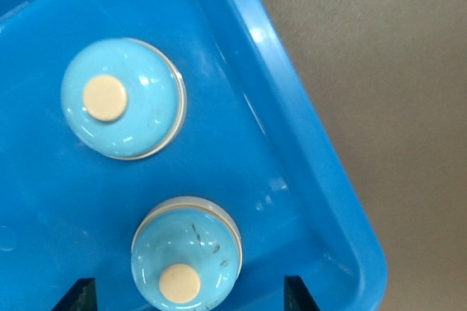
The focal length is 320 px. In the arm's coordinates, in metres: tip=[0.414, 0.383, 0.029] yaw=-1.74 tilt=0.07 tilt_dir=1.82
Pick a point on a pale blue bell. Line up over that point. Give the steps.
Pale blue bell: at (186, 254)
Where the gripper would land: (190, 282)
Gap right in the image ≈ -0.001 m
Gap up in the image ≈ 0.017 m
Image right, in the arm's axes = (cos(yaw), sin(yaw)) = (cos(-1.74), sin(-1.74)) = (-0.168, -0.986)
Image up, in the arm's axes = (-sin(yaw), cos(yaw)) = (0.986, -0.168)
Move = gap right · image right + gap up · image up = -0.001 · (-0.168, -0.986) + 0.017 · (0.986, -0.168) = (0.017, -0.002) m
Target = tip + move = (0.414, 0.383) + (0.017, -0.002) = (0.431, 0.381) m
Length of the move = √(0.017² + (-0.002)²) = 0.017 m
Lined up before moving (within 0.02 m)? 0.017 < 0.02, so yes
